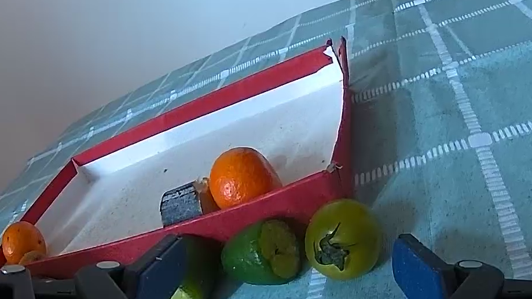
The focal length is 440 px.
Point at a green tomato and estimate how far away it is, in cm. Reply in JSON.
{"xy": [342, 237], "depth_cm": 16.6}
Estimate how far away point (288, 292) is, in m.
0.191
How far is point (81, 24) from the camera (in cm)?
91.1
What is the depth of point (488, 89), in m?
0.258
